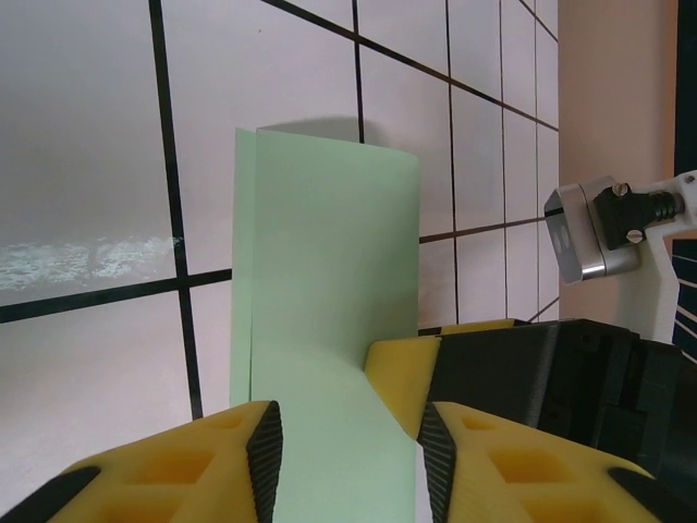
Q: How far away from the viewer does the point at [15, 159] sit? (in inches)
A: about 4.0 inches
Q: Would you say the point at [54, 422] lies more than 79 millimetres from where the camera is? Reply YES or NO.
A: YES
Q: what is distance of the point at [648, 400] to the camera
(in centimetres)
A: about 13.3 centimetres
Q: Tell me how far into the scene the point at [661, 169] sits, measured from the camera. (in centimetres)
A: about 49.7 centimetres
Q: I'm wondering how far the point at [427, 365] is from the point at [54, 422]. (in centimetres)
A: about 10.9 centimetres
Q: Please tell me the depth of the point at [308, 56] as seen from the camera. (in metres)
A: about 0.177 metres
